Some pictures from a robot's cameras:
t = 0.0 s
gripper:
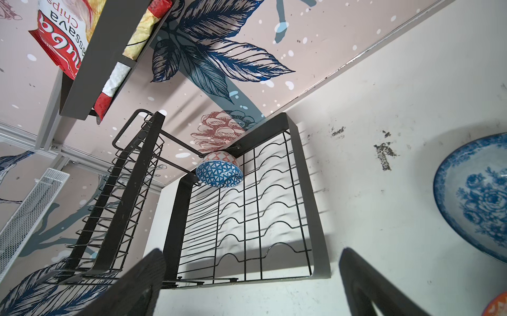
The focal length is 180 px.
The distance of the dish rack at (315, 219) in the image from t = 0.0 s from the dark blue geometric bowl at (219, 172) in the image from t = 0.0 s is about 25.8 centimeters.
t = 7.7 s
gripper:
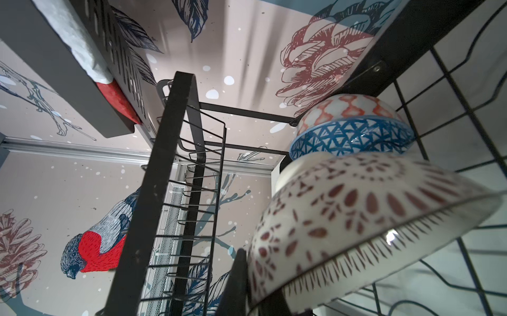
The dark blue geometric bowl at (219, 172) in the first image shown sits 44.9 centimeters from the camera.
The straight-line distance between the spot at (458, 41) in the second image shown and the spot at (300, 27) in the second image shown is 20.1 centimeters.
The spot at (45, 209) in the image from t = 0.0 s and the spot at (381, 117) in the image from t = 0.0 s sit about 85.9 centimeters from each other.
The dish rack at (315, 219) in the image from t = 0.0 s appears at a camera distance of 27.0 centimeters.
